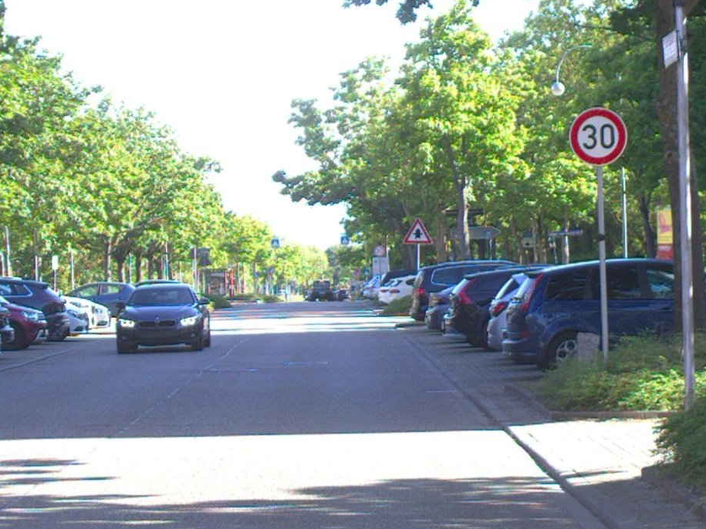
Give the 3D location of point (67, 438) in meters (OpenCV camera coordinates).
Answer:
(-2.82, 1.70, 26.07)

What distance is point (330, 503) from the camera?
18214 mm

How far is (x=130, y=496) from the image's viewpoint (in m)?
18.7

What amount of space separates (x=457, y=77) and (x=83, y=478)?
55397 millimetres

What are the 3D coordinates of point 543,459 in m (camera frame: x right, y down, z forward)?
(1.63, 1.65, 22.52)

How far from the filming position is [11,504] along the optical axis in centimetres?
1808

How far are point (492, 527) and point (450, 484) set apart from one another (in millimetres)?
3332

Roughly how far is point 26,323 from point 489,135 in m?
26.4

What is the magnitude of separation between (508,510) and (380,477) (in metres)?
3.14

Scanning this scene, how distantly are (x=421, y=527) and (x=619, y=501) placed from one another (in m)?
1.88

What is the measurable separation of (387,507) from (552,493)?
5.95 ft

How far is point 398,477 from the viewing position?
807 inches

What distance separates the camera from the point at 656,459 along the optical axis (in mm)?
21114

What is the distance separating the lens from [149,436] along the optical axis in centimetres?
2611

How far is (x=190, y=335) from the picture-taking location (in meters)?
54.7

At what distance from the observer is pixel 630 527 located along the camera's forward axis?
16.0 m

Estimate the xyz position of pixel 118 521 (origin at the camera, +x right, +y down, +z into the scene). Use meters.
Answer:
(-1.47, 1.60, 16.57)

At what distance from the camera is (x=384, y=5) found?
33.9m
